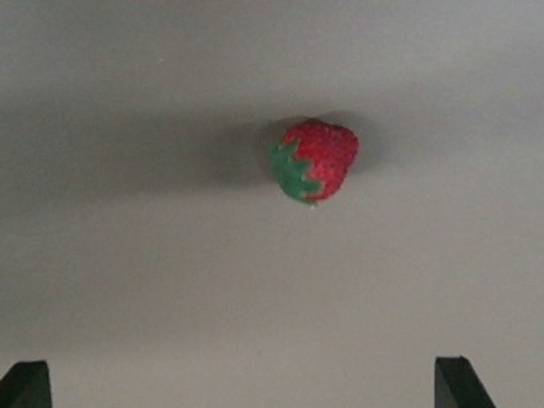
The distance from the camera to the spot at (465, 147) is 27.6 cm.
The distance from the camera to the spot at (265, 174) is 28.5 cm.
The distance from the camera to the spot at (76, 152) is 27.9 cm.
